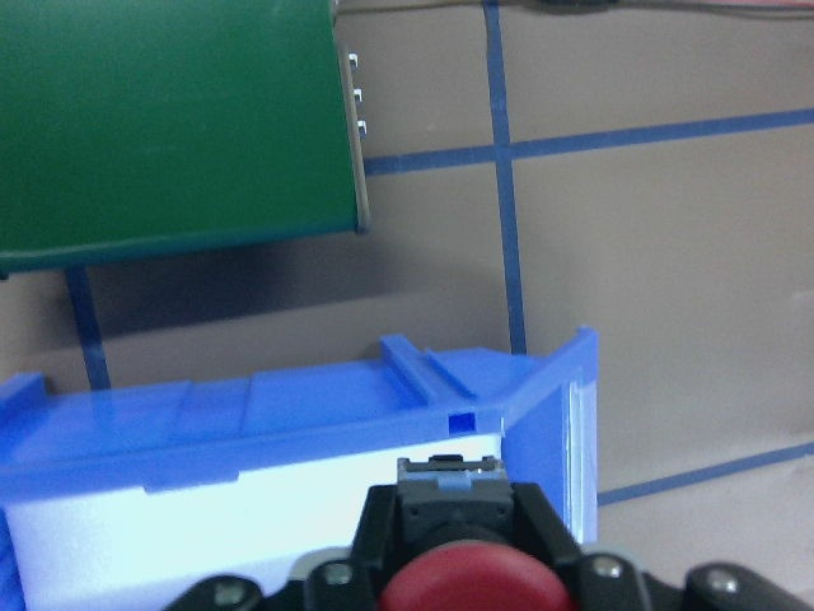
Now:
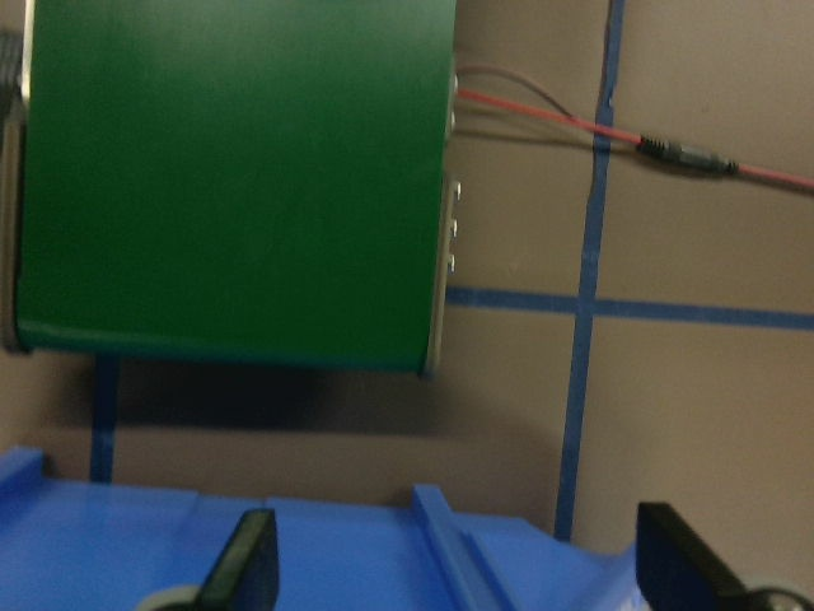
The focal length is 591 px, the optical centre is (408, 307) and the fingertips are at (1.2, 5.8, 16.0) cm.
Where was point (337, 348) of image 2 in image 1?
[276, 221]
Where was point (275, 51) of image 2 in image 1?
out of view
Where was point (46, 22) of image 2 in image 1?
out of view
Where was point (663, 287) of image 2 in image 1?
[570, 121]
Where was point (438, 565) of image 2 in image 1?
[407, 386]
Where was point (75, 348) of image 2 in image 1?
[46, 267]
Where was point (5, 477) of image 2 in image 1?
[8, 397]
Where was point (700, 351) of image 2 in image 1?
[613, 173]
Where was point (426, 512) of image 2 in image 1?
[392, 350]
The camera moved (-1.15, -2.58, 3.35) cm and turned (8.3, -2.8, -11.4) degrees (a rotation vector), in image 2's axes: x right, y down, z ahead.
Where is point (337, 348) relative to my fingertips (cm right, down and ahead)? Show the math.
Match in image 1: (276, 221)
Lens distortion: small
Corrected for the turn = (276, 221) rotated by (-8.3, 2.8, 11.4) degrees = (318, 286)
Shift in y = 286 − 348 = -62 px
Pixels from centre = 286 − 307 = -21 px
Depth = (focal length × move down − pixels from centre × move ahead) ÷ shift = (591 × (-2.58) − (-21) × 3.35) ÷ (-62) = (-1524.78 − (-70.35)) ÷ (-62) = -1454.43 ÷ (-62) = 23.5 cm
Right of the camera = (x − centre x) × depth ÷ focal length = (337 − 408) × 23.5 ÷ 591 = -2.8 cm
Down from the camera = (y − centre y) × depth ÷ focal length = (348 − 307) × 23.5 ÷ 591 = 1.6 cm
Offset = (right, down, depth) − fingertips = (-2.8, 1.6, 23.5) − (1.2, 5.8, 16.0) = (-4.0, -4.2, 7.5) cm
Is that point where the fingertips would close? no
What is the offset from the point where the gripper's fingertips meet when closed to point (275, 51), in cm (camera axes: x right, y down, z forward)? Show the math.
Match in image 1: out of view, so can't triangulate
Depth ≈ 21.3 cm
Right of the camera = (x − centre x) × depth ÷ focal length = (275 − 408) × 21.3 ÷ 591 = -4.8 cm
Down from the camera = (y − centre y) × depth ÷ focal length = (51 − 307) × 21.3 ÷ 591 = -9.2 cm
Offset = (right, down, depth) − fingertips = (-4.8, -9.2, 21.3) − (1.2, 5.8, 16.0) = (-6.0, -15.0, 5.3) cm
Is that point where the fingertips would close? no
